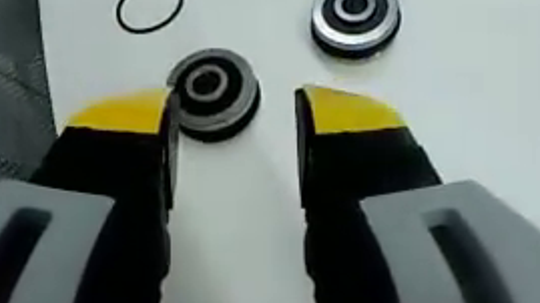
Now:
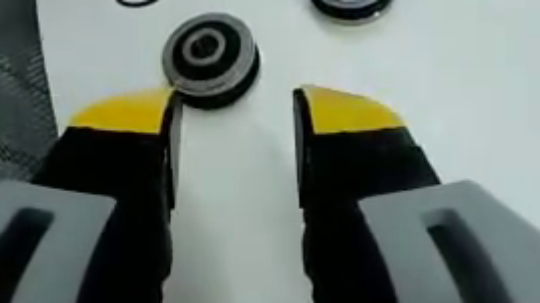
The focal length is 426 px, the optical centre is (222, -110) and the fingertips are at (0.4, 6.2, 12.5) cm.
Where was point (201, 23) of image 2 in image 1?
[204, 58]
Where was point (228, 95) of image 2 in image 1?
[229, 130]
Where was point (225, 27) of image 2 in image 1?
[228, 64]
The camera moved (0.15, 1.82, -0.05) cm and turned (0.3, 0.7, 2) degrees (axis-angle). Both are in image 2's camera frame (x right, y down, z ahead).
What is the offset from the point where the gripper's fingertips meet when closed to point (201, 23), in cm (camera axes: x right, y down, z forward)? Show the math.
Match in image 1: (204, 58)
Lens distortion: too large to triangulate
Estimated depth ≈ 18.4 cm
Right of the camera ≈ -0.9 cm
Down from the camera ≈ 6.0 cm
Offset = (right, down, depth) - fingertips = (-0.9, 6.0, 18.4) - (0.4, 6.2, 12.5) = (-1.3, -0.2, 5.9) cm
Between the fingers? no
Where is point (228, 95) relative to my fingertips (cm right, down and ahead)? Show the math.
Match in image 1: (229, 130)
Lens distortion: too large to triangulate
Estimated depth ≈ 15.9 cm
Right of the camera ≈ 0.3 cm
Down from the camera ≈ 8.3 cm
Offset = (right, down, depth) - fingertips = (0.3, 8.3, 15.9) - (0.4, 6.2, 12.5) = (-0.1, 2.1, 3.4) cm
Between the fingers? no
